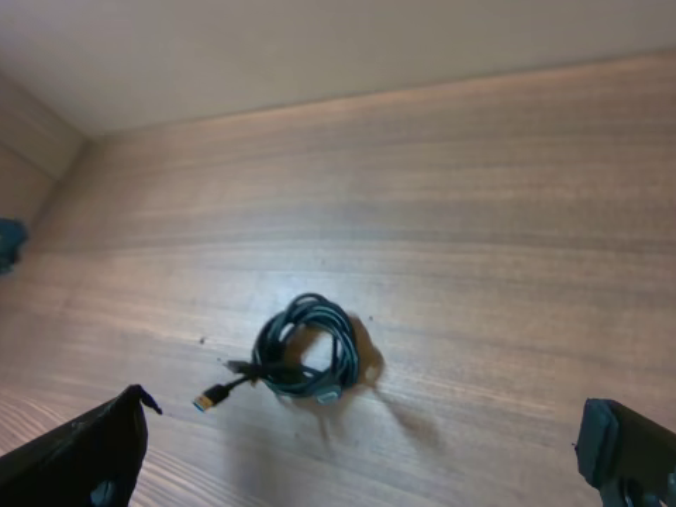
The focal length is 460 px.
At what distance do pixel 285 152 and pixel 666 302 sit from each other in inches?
19.61

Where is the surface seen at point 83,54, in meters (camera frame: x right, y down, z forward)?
(-0.405, -0.320, 0.755)

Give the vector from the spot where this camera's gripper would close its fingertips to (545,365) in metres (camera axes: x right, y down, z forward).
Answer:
(0.164, 0.057, 0.268)

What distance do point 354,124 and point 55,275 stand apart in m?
0.57

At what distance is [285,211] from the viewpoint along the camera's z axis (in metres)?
0.60

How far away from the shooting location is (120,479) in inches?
3.48

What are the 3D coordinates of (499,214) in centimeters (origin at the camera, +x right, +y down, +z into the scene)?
(16.3, -3.9, 44.9)

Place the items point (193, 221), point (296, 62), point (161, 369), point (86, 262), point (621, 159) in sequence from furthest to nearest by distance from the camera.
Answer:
point (86, 262), point (193, 221), point (296, 62), point (161, 369), point (621, 159)

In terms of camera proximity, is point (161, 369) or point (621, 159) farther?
point (161, 369)

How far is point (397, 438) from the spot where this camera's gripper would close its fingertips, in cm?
32.7

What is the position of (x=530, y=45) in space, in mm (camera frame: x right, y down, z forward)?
(215, -232, 493)

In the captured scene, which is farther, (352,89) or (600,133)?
(352,89)

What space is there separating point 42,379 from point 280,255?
0.41 metres

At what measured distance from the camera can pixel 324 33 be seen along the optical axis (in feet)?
1.87

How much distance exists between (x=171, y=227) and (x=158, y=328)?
0.556 feet

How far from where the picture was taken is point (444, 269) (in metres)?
0.45

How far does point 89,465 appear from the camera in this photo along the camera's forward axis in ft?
0.26

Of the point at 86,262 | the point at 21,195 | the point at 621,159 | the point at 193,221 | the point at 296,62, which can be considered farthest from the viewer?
the point at 21,195

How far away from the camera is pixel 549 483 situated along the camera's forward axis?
0.32 m

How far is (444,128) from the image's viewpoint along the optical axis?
538 millimetres

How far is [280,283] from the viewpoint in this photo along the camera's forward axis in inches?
21.43

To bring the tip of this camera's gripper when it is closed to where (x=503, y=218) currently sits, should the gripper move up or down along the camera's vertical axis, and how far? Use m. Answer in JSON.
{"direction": "up", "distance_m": 0.069}

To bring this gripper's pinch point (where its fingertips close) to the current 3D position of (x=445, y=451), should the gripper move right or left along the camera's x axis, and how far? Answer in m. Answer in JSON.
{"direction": "right", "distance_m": 0.083}

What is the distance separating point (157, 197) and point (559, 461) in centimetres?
67.9

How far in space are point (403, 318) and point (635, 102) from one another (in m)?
0.32

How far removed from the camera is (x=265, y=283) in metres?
0.56

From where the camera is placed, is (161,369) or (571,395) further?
(161,369)
